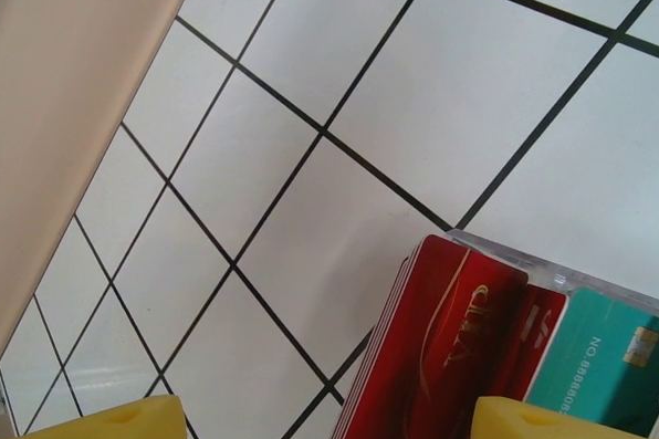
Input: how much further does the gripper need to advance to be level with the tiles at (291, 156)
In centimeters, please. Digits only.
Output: 19.1
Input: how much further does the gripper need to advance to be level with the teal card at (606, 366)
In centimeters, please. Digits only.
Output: 2.5
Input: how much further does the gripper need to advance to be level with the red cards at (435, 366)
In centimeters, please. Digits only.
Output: 3.9
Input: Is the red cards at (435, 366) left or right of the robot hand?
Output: right
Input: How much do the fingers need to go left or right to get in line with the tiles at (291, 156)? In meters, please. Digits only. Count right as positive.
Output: -0.021
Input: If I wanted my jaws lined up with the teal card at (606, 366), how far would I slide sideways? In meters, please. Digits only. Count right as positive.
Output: +0.076
